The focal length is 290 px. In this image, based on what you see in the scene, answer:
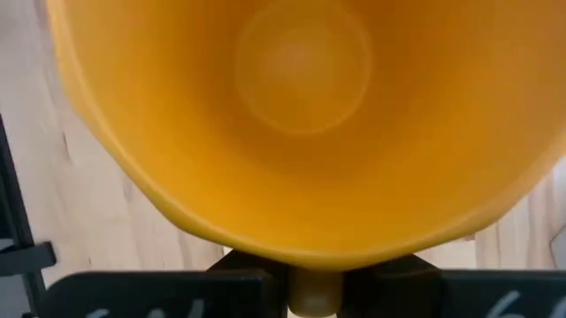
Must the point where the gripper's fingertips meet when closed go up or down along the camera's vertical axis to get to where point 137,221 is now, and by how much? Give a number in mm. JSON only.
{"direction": "down", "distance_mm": 44}

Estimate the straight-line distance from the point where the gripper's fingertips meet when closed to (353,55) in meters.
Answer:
0.072

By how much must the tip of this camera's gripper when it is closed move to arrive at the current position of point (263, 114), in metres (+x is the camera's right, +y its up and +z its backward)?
(-0.018, 0.040, -0.023)

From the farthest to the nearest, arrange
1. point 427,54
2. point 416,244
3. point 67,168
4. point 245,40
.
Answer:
point 67,168, point 245,40, point 427,54, point 416,244

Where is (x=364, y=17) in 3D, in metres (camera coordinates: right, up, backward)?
(0.037, 0.062, -0.122)

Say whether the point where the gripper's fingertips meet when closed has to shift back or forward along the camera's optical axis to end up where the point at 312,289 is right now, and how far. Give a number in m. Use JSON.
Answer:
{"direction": "back", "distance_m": 0.032}

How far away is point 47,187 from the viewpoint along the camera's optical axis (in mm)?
285

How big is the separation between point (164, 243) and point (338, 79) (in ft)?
0.830

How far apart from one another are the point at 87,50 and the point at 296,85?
8.7 centimetres

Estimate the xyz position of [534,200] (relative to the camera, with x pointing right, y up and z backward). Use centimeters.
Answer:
(28.3, -4.5, -31.4)

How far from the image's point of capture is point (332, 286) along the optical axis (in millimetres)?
78

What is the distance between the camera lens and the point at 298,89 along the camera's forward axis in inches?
5.22

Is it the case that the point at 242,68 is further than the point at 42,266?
No

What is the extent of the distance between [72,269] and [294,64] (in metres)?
0.318

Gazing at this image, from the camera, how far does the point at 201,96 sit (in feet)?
0.335

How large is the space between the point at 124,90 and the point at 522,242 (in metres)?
0.413

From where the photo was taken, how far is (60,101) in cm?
27.8

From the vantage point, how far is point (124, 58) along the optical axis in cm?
7.2

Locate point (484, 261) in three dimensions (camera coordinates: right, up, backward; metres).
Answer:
(0.230, -0.114, -0.318)

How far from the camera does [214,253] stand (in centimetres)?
29.9

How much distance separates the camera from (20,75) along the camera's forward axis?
0.900ft

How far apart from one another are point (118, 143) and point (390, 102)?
100 millimetres

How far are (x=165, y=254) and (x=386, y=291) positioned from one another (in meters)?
0.290

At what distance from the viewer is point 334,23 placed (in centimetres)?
12.6

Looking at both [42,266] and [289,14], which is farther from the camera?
[42,266]

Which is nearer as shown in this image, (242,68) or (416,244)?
(416,244)

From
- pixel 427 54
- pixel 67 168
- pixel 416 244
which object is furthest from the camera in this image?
pixel 67 168
